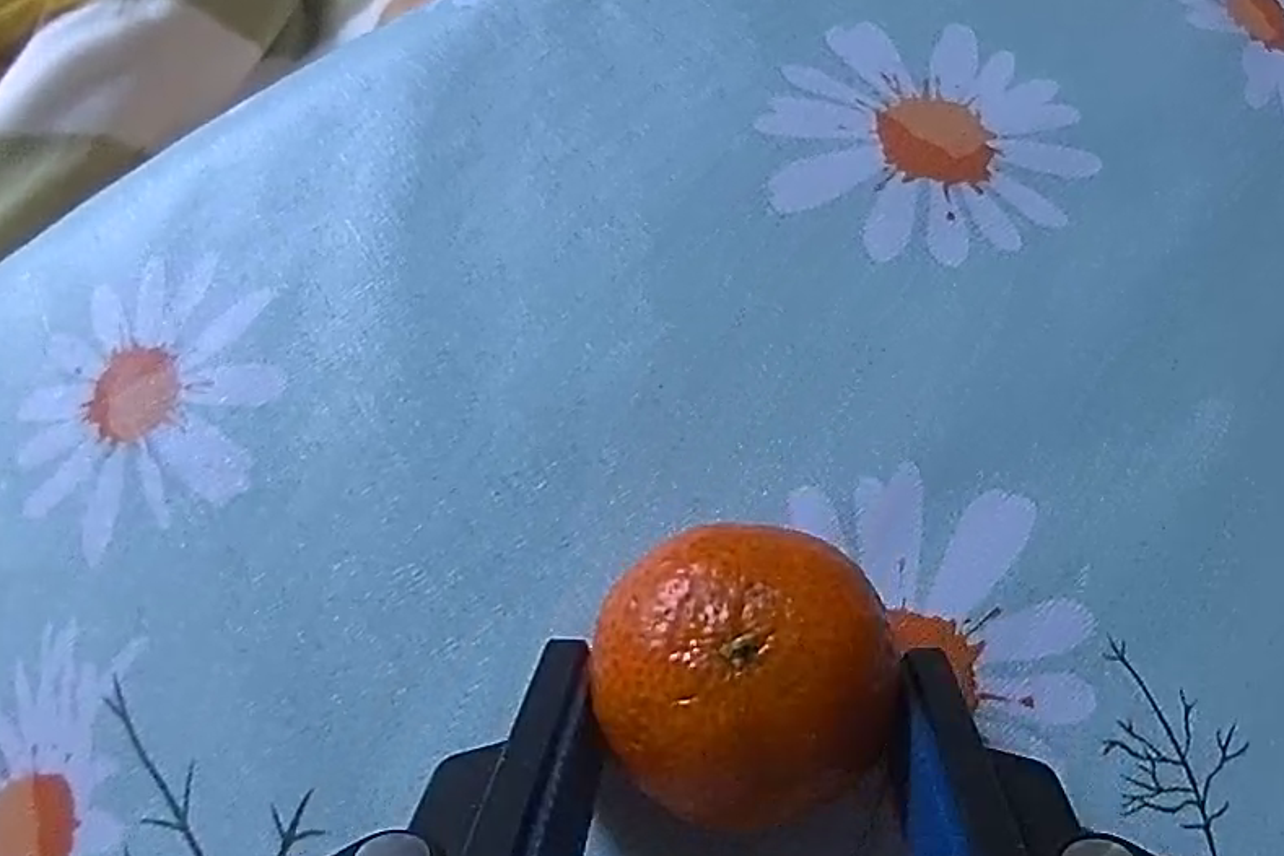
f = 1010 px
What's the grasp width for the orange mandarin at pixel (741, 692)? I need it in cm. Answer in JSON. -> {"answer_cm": 3.4}
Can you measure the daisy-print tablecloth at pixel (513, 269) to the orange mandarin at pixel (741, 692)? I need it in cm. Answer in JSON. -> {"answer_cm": 8.9}
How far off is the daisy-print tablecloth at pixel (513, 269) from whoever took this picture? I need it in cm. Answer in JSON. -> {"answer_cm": 16.1}
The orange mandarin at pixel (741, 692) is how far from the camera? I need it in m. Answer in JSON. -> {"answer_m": 0.100}
